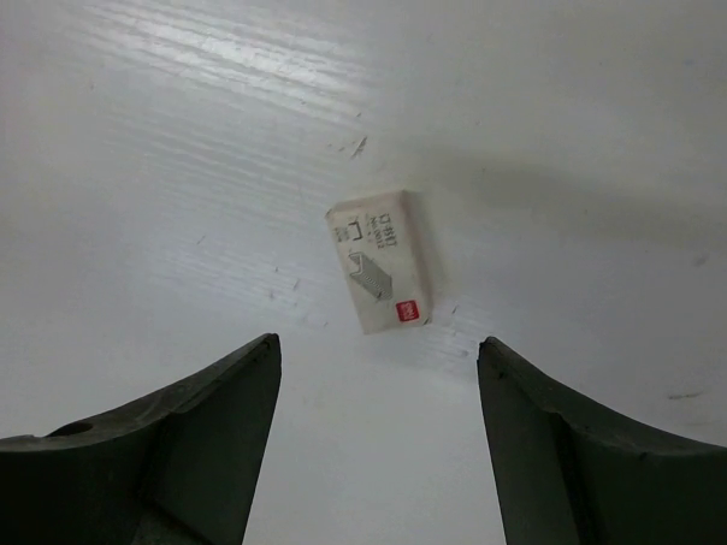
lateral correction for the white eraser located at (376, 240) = left 2 mm
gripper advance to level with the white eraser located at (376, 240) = 50 mm
